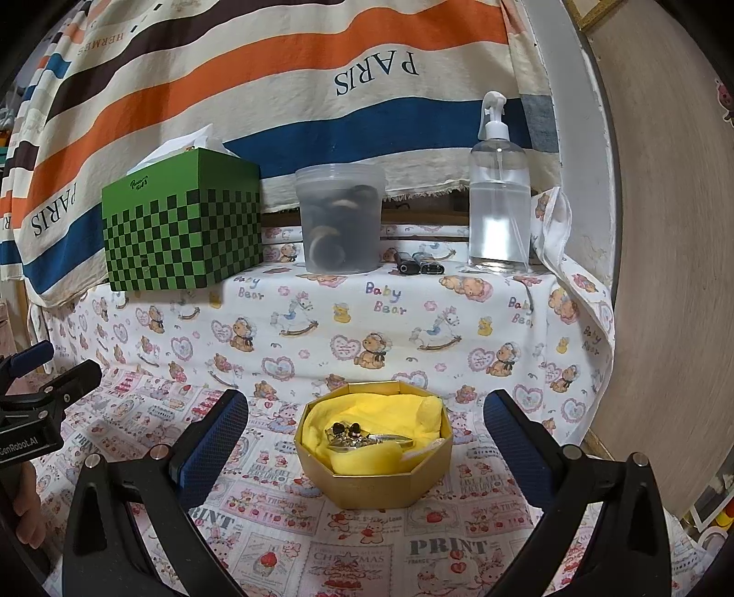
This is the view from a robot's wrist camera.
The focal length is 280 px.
the spot at [398, 549] vs the spot at [448, 259] farther: The spot at [448, 259]
distance between the spot at [398, 549] and the spot at [229, 184]: 34.5 cm
the spot at [272, 480] z distance from camera: 18.7 cm
the spot at [480, 101] depth from viewpoint: 25.2 cm
the spot at [559, 288] depth estimate: 22.9 cm
